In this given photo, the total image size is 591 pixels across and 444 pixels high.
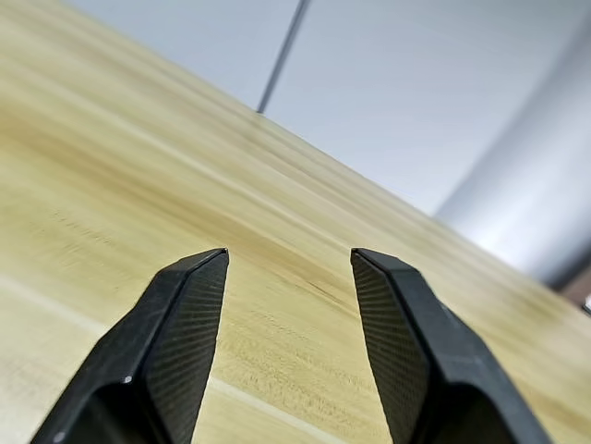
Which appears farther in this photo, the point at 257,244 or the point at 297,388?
the point at 257,244

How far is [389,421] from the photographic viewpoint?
0.070 meters

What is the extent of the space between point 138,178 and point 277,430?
0.200 meters

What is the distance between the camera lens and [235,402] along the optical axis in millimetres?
124

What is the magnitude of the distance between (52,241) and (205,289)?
113 millimetres

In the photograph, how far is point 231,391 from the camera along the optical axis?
12.7cm

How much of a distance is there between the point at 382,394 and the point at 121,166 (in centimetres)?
23.9

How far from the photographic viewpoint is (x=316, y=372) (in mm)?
162

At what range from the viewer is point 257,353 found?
15.0 cm

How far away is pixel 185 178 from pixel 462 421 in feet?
0.870

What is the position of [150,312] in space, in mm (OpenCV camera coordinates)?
(-31, 16, 61)

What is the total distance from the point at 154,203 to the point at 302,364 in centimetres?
15.3

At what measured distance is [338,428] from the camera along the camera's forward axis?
0.464 feet

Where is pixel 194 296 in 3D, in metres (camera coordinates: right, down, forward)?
(-0.026, 0.015, 0.072)

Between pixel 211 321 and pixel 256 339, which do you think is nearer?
pixel 211 321

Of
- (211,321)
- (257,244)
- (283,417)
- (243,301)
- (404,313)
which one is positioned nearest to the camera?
(404,313)

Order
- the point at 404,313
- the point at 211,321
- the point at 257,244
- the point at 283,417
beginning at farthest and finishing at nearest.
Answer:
the point at 257,244 > the point at 283,417 > the point at 211,321 > the point at 404,313

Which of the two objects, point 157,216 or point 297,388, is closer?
point 297,388

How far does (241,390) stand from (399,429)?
0.086m

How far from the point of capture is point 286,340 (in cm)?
16.9

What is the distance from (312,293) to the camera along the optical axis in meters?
0.224

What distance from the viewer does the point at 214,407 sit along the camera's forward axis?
118 mm

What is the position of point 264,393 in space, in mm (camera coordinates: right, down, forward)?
(-14, 74, 135)
